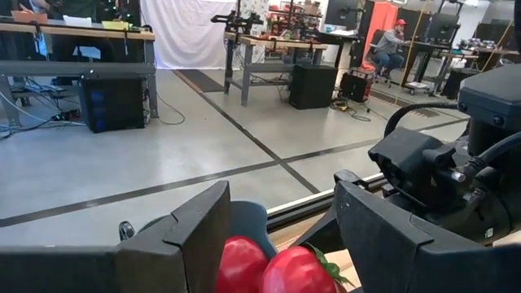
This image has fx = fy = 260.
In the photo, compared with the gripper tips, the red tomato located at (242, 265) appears lower.
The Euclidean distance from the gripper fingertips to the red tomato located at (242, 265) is 181 mm.
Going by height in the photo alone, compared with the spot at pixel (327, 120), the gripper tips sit lower.
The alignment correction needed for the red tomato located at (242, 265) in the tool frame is 29 mm left and 142 mm down.
